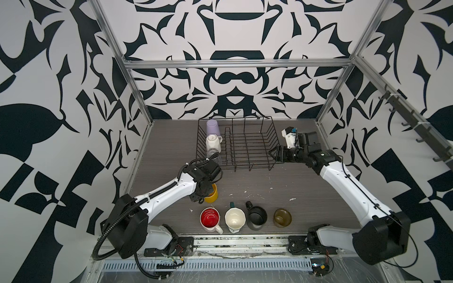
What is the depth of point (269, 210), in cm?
76.9
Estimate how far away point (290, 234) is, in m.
0.784
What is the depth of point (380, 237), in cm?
39.3
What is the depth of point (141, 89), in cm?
109.0
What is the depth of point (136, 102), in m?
1.118
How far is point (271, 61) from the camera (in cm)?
97.3
